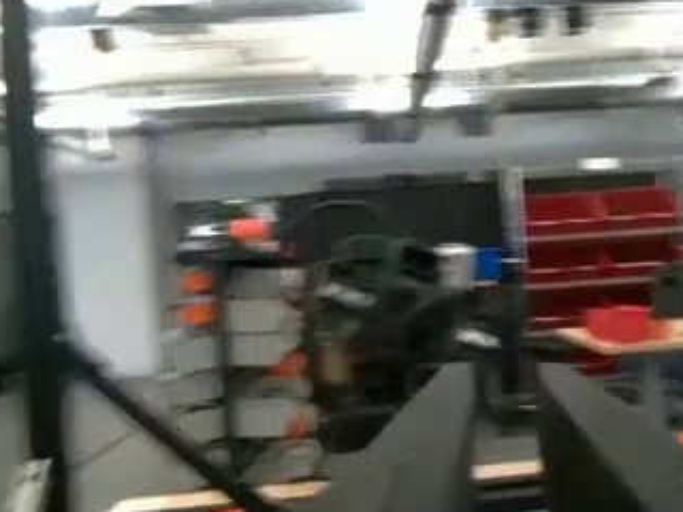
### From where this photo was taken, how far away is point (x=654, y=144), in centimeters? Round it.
Around 452 cm.

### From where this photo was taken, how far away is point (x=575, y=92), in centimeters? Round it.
Around 462 cm.

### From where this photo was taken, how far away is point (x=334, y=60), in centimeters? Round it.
Around 456 cm.

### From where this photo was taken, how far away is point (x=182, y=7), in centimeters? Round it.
Around 410 cm.

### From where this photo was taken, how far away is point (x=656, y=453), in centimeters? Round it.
Around 7 cm.

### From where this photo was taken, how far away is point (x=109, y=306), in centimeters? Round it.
Around 503 cm.

